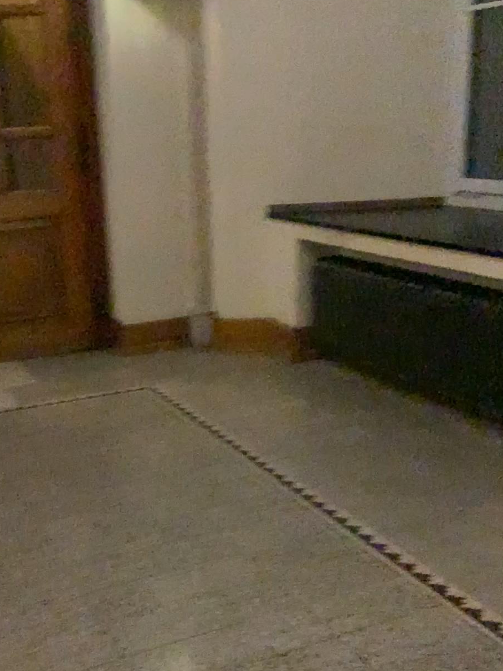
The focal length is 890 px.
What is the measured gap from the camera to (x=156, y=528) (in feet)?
10.8

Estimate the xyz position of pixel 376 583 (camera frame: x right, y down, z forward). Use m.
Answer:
(0.41, 0.81, 2.88)

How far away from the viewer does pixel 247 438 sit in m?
4.19

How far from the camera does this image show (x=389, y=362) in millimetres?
4933

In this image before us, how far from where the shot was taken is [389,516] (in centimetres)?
337

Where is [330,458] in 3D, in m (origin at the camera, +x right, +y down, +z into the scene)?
(0.35, 0.55, 3.94)

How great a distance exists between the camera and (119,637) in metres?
2.60

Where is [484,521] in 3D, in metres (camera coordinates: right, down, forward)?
(0.87, 0.69, 3.32)

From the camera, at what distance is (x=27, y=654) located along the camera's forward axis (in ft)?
8.26

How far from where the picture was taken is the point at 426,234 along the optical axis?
4733 mm

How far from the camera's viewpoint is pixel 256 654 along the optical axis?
2513 mm

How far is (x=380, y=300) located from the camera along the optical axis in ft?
16.1
